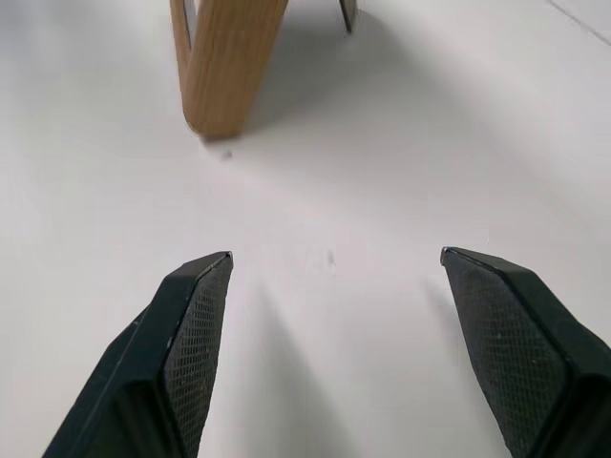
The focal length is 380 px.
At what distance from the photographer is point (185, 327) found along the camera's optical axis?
0.219 feet

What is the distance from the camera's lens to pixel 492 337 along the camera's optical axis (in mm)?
76

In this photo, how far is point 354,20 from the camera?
0.721ft

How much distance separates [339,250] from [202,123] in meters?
0.09

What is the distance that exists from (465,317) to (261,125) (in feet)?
0.42

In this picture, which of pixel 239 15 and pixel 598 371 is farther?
pixel 239 15

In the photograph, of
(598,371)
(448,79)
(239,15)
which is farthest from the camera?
(448,79)

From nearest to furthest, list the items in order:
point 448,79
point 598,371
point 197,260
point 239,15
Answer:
1. point 598,371
2. point 197,260
3. point 239,15
4. point 448,79

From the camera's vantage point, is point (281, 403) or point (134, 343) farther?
point (281, 403)

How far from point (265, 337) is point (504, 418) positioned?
2.86 inches

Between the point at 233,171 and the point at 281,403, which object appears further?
the point at 233,171

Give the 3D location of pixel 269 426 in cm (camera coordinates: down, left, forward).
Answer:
(5.9, 0.9, 11.2)

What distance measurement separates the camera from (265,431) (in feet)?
0.36

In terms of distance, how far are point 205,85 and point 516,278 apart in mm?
134

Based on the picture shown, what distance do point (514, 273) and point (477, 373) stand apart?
0.080ft

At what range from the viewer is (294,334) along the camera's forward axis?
0.12 meters

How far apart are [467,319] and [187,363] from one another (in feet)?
0.21

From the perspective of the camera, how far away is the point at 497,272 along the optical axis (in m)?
0.07

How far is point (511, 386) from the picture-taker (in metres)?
0.07

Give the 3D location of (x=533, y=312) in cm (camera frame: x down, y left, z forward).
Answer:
(1.5, -4.1, 6.6)

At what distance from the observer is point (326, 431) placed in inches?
4.40

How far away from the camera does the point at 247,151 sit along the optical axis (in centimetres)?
17.4

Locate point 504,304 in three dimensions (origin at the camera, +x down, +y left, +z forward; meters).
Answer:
(0.015, -0.040, 0.072)
